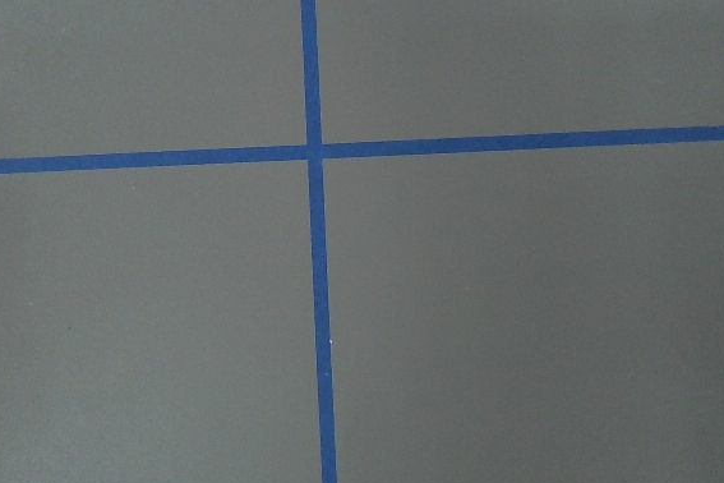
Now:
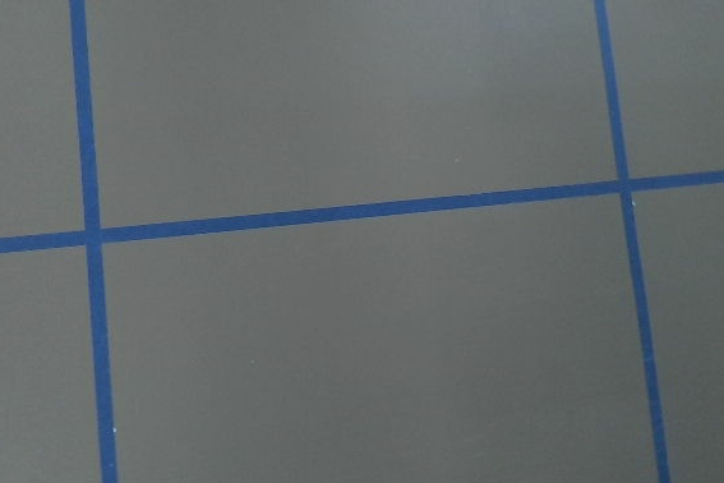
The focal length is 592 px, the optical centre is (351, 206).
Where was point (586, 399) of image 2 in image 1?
out of view
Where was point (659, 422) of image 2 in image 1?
out of view
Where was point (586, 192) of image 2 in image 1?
out of view
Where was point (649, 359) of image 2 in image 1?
out of view
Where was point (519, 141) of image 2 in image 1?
out of view
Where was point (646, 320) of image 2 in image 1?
out of view
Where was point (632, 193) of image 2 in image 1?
out of view
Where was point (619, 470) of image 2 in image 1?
out of view
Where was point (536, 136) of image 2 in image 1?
out of view
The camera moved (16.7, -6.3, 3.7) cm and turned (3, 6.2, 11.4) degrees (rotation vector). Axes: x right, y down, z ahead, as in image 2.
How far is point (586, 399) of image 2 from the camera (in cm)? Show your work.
Match in image 1: out of view, so can't triangulate
Depth ≈ 39.2 cm
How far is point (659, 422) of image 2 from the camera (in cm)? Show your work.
Match in image 1: out of view, so can't triangulate
Depth ≈ 39.6 cm
